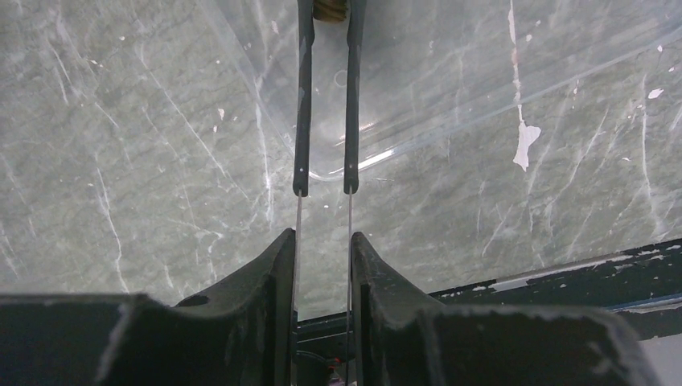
Q: If I'm looking through this camera, how far away is the spot at <581, 153> in inches? Round it.
A: 10 inches
Q: In this image, which is closer: the spot at <471, 248> or the spot at <137, 104>?
A: the spot at <137, 104>
Q: How far away from the viewer does the spot at <63, 273> sit in inches? Round it.
A: 12 inches
Q: Is the spot at <212, 165> more than 4.8 inches from where the picture was taken? Reply YES or NO.
A: YES
Q: How long would a straight line from the spot at <581, 153> to the spot at <63, 273> be in inches? Round it.
A: 17 inches
Q: Where along the depth axis is the spot at <26, 279>, counting from the camera in inches? Round it.
A: 13 inches
Q: Can you tell how far the spot at <292, 22> is from the camera in inches? Round it.
A: 8 inches
Q: What is the true 3D distance from the spot at <292, 22> to the spot at <137, 104> in inches? Round it.
A: 5 inches
